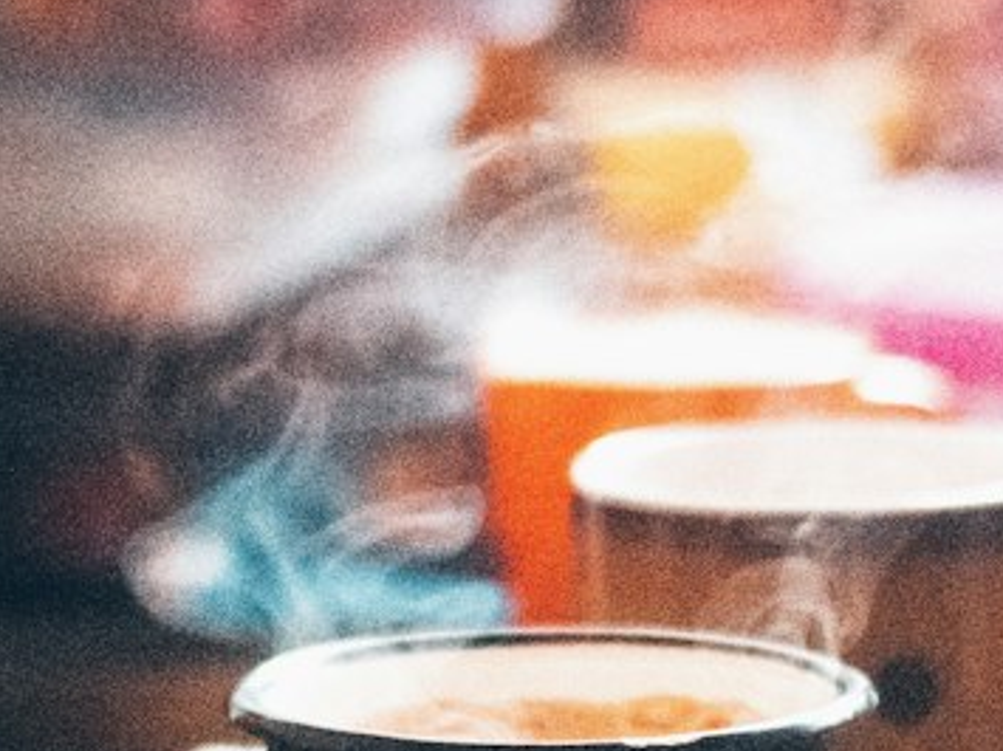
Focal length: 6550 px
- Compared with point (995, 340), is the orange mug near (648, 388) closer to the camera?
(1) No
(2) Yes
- 2
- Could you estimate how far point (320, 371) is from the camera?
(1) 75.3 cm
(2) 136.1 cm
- 2
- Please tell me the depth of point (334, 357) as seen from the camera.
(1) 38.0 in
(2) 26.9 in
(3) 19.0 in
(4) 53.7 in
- 4
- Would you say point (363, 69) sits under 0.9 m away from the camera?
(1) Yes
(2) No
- 2
